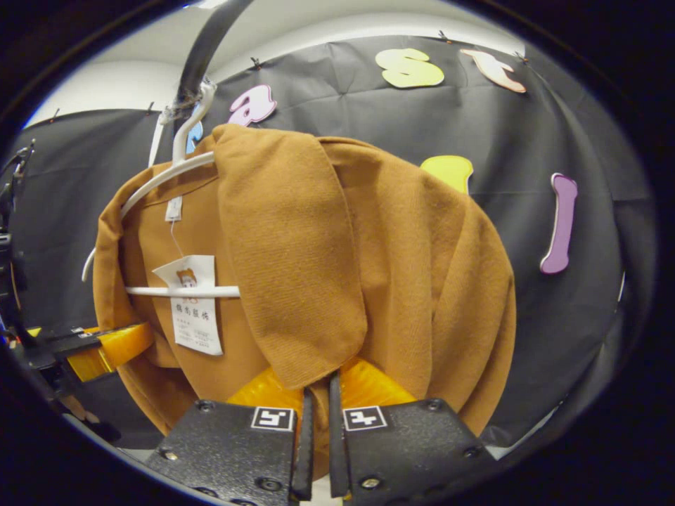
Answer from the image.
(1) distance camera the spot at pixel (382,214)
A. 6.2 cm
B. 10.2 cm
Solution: B
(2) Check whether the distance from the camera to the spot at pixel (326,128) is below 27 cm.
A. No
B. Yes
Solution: A
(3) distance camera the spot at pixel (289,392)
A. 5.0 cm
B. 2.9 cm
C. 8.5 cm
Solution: C
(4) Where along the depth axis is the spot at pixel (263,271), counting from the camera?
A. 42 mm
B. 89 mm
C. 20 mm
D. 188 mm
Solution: B
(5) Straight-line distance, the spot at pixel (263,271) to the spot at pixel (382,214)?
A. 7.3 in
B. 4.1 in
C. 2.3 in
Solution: C
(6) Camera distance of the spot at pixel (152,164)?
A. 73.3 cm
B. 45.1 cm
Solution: A
